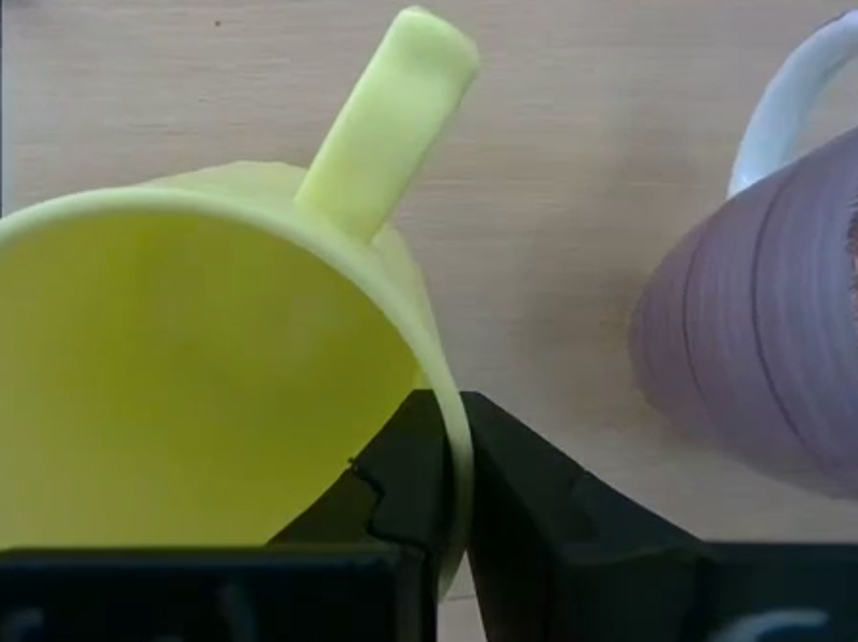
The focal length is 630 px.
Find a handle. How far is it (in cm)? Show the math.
Pixel: (384, 118)
Edges: (349, 99), (428, 145)
Span in the image = √((428 - 349)² + (145 - 99)²) = 91 px
Real span ≈ 1.4 cm
Distance from the camera = focal length · real span / span in the image = 630 · 1.4 / 91 = 9.7 cm
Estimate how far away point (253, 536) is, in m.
0.130
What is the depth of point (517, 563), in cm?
6.8
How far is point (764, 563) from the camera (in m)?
0.034
